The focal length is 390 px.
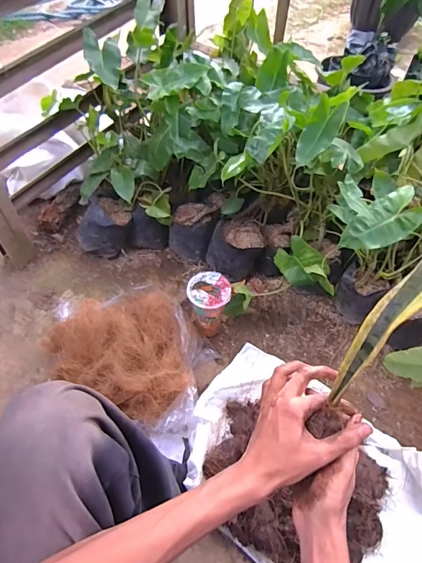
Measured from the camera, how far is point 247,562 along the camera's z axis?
0.68m

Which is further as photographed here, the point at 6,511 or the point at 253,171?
the point at 253,171

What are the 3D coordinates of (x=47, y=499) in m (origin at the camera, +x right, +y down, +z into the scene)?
(-0.143, 0.190, 0.330)

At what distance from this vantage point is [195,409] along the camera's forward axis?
784mm

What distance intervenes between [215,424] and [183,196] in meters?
0.60

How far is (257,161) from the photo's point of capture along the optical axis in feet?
2.45

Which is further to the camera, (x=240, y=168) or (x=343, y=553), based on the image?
(x=240, y=168)

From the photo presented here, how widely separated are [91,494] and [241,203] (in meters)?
0.69

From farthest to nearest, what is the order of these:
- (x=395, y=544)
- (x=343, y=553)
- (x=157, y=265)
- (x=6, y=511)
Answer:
(x=157, y=265) → (x=395, y=544) → (x=343, y=553) → (x=6, y=511)

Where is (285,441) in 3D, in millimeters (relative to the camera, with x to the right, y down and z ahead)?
(75, 161, 387)

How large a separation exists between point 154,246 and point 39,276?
31.2 centimetres

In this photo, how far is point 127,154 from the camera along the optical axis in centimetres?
97.4

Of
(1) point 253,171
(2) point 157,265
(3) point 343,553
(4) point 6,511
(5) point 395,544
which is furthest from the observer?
(2) point 157,265

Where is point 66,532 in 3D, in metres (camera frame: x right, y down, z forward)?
(-0.134, 0.231, 0.348)

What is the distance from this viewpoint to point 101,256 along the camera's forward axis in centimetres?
107.0

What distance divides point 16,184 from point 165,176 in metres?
0.43

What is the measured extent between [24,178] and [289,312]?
2.684 ft

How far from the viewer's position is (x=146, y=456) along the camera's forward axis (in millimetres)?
494

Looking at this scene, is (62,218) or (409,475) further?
(62,218)

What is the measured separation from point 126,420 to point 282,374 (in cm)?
19.0

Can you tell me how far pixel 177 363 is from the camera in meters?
0.74

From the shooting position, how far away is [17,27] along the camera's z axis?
2.17 metres

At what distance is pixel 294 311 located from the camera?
0.99 m
